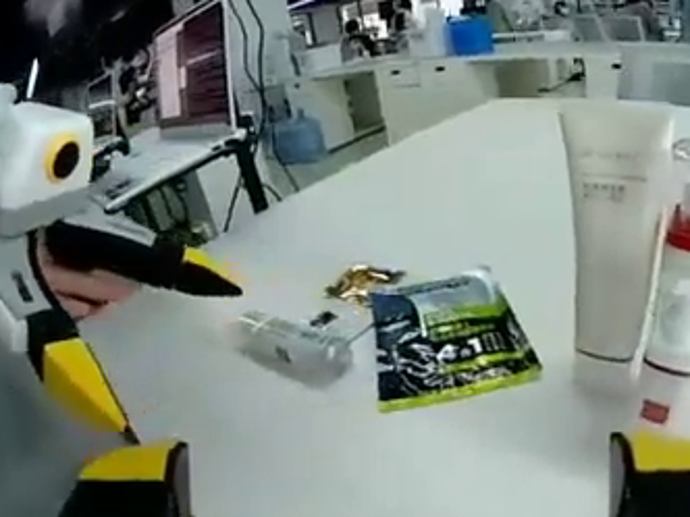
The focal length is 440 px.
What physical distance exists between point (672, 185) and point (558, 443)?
0.538ft

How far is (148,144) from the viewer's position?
89.7 centimetres

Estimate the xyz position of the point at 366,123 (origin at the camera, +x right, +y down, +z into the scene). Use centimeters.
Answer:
(19.0, -128.4, 402.2)

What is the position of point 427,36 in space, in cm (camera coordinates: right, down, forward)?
(54.0, -155.8, 273.9)

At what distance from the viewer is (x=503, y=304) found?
0.35 metres

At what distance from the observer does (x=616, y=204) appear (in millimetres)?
189

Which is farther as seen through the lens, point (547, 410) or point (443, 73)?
point (443, 73)

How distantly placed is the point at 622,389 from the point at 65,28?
1.71 meters

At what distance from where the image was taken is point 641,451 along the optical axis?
7.4 centimetres

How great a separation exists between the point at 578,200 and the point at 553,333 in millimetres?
145

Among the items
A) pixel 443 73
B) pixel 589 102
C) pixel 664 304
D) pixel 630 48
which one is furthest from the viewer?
pixel 443 73

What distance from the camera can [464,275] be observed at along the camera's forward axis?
1.359 ft

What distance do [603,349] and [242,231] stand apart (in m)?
0.56

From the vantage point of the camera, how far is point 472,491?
0.22m

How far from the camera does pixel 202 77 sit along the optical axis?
0.69m

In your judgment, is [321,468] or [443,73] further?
[443,73]

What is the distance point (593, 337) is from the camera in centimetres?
23.1

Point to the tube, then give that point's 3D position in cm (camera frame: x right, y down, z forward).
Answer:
(609, 239), at (13.7, -0.9, 19.8)
